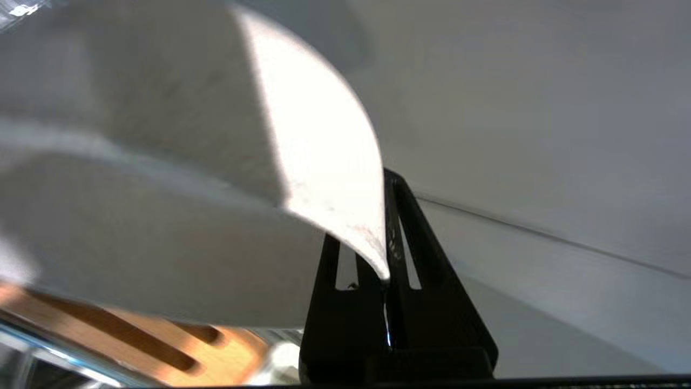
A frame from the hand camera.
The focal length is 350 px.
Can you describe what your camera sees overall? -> A large, smooth, curved grey item fills the left side of my view, with a patch of bright light near its pointed end. Pale grey surfaces with a thin dark seam lie behind it on the right. In the lower left there is a light brown, wood-like piece with dark slots, near some shiny objects.
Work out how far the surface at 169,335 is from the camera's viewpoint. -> 0.179 m.
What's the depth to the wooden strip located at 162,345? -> 0.178 m.
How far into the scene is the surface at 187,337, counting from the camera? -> 0.183 m.
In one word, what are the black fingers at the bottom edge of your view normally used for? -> Gripping
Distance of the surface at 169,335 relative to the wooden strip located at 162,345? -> 0.006 m.
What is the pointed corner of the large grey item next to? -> It is next to your black gripper fingers.
